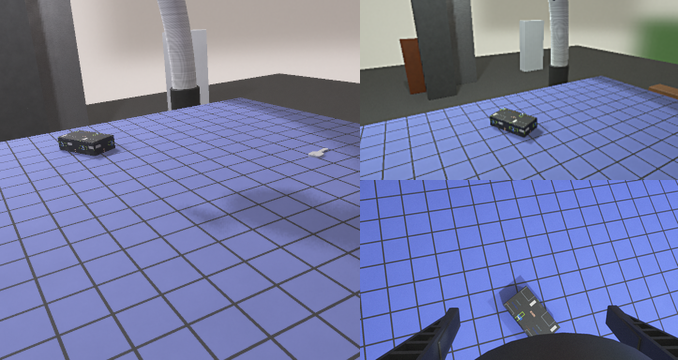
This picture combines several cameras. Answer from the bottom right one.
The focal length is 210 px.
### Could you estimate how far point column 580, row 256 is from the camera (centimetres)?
43.1

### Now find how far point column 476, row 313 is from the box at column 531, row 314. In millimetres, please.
100

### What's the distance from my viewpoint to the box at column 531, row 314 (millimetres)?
365

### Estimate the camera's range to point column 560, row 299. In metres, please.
0.405

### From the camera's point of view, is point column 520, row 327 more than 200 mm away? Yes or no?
Yes.

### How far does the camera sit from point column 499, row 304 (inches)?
15.2

